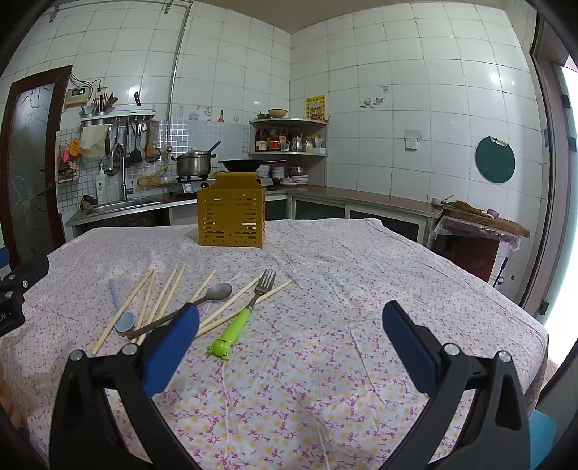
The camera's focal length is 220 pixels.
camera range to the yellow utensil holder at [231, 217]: 47.8 centimeters
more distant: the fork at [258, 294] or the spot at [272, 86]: the spot at [272, 86]
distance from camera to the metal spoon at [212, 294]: 28.8 centimeters
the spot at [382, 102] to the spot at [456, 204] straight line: 103.3 centimeters
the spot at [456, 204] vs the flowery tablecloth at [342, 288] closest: the flowery tablecloth at [342, 288]
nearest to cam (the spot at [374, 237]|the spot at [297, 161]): the spot at [374, 237]
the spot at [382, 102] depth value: 150.8 centimeters
